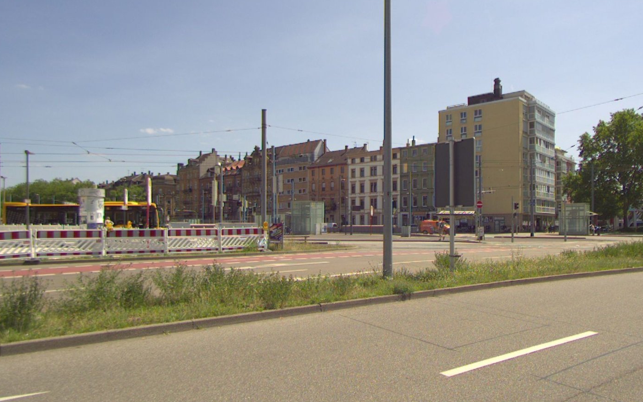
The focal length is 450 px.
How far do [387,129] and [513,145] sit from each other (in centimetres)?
7585

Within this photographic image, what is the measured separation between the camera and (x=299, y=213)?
5963cm

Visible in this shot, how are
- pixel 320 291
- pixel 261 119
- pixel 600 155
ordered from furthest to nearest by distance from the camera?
pixel 600 155, pixel 261 119, pixel 320 291

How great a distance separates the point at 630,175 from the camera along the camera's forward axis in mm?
75175

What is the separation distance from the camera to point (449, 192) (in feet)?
36.3

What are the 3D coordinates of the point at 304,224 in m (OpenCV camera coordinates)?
(-2.18, 2.89, 58.94)

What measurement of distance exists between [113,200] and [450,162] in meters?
33.5

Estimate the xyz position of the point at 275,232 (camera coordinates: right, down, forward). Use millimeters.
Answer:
(-2087, 1411, 20971)

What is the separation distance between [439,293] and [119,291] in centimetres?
548

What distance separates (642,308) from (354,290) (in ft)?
15.7

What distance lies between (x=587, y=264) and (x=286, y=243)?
12.9 metres

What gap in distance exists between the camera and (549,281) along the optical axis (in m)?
10.0

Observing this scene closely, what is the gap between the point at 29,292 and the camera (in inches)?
252

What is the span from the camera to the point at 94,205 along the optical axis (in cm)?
2199

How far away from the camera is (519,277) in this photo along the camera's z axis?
10075 millimetres

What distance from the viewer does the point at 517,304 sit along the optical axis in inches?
288

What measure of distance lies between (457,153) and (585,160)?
78.7m

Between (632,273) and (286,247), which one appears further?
(286,247)

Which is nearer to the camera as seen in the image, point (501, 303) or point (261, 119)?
point (501, 303)

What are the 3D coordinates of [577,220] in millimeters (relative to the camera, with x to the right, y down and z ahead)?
(35143, 2589, 60572)

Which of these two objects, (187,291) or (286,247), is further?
(286,247)

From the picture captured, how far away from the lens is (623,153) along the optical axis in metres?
71.1

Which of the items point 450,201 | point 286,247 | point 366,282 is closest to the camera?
point 366,282
